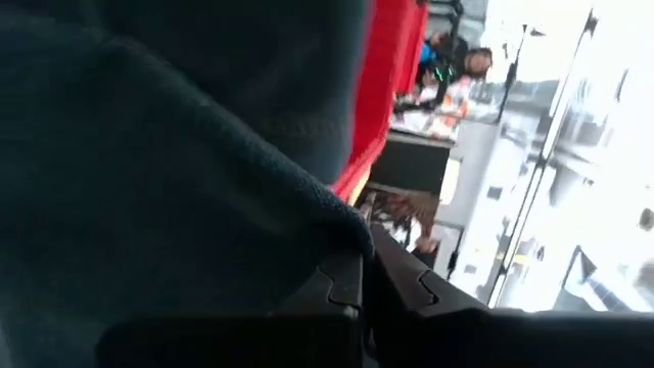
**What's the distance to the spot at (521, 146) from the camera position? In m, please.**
3.697 metres

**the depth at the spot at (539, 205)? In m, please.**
3.801 metres

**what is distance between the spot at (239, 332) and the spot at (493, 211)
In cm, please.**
430.7 centimetres

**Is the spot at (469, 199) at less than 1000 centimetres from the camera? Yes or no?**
Yes

